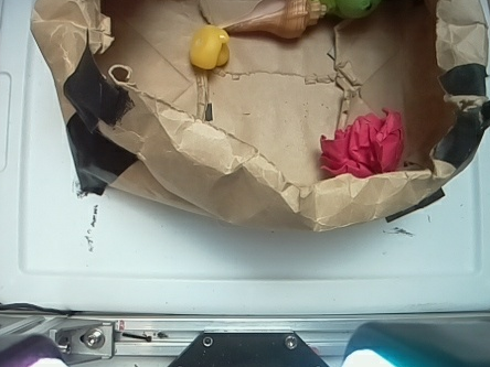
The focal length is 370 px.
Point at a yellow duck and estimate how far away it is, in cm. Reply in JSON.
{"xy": [209, 47], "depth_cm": 26.5}
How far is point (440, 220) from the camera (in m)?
0.269
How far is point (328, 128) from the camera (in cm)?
28.1
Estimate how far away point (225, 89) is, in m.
0.285
